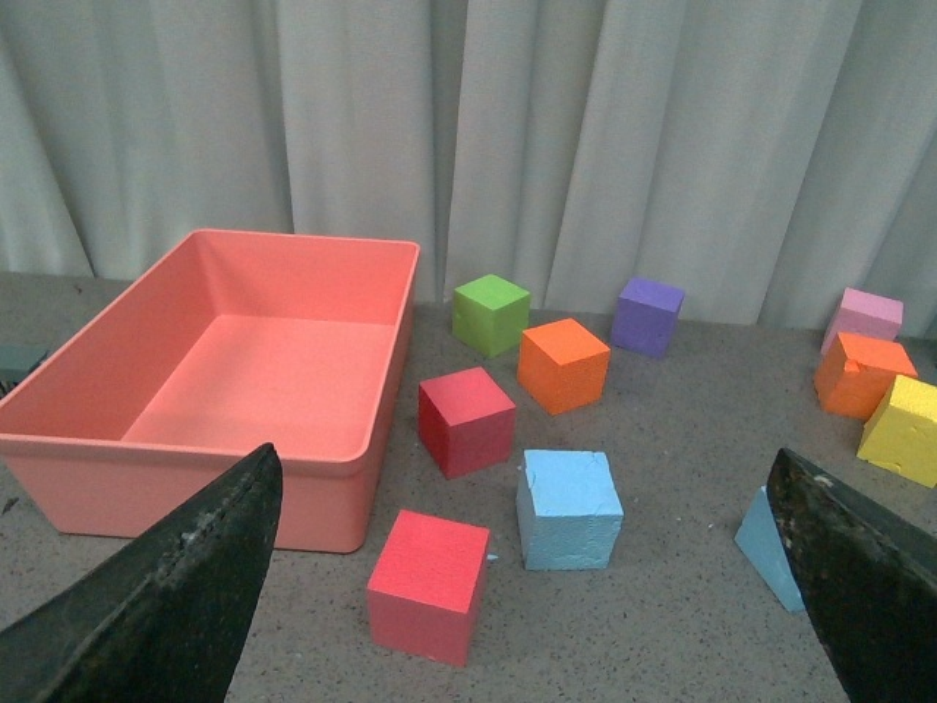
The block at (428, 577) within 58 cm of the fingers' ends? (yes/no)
Yes.
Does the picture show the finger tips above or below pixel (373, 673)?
Above.
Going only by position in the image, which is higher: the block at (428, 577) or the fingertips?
The fingertips.
